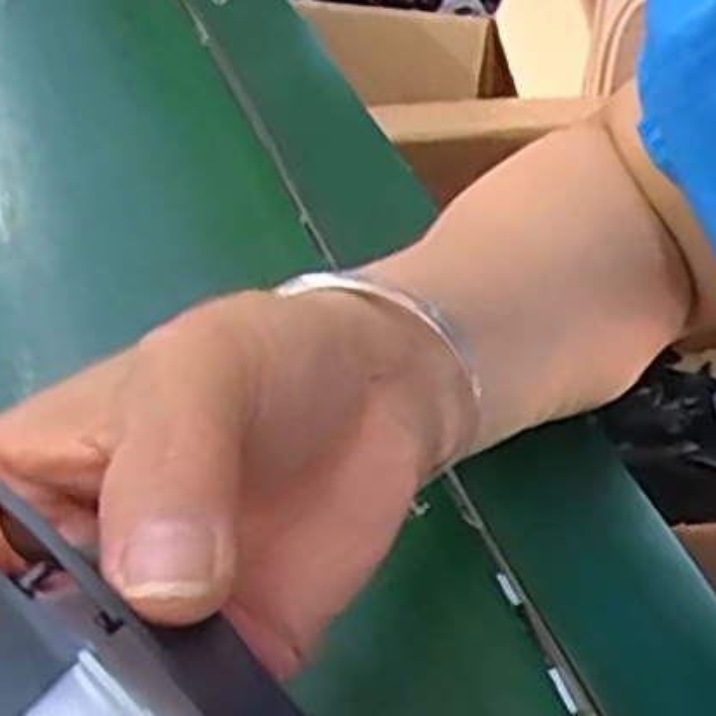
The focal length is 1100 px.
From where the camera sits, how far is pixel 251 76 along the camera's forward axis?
609 mm

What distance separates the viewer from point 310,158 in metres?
0.663

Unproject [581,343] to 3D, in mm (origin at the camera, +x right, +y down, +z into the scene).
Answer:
(64, -4, 313)

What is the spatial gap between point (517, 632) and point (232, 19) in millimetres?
407

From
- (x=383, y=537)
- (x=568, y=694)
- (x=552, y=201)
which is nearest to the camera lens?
(x=383, y=537)

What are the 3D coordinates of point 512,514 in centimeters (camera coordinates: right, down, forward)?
(4.8, 4.8, 33.6)

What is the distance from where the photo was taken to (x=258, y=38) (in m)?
0.620

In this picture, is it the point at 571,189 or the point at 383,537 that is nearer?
the point at 383,537

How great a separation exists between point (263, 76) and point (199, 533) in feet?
1.613

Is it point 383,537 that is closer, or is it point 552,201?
point 383,537

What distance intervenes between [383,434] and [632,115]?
19.1cm

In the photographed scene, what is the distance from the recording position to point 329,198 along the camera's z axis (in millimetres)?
687

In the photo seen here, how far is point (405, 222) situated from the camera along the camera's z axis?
0.748 m

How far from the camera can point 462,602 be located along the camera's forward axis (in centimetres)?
29.7

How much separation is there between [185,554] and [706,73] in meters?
0.203

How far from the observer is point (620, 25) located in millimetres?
1478

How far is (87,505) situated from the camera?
0.205m

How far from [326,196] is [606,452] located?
380mm

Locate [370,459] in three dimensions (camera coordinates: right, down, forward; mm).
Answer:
(3, 21, 227)

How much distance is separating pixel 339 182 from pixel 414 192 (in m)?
0.072

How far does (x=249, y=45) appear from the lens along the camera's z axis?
0.607 metres

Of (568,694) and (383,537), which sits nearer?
(383,537)

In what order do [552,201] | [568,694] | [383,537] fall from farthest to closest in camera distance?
[552,201], [568,694], [383,537]
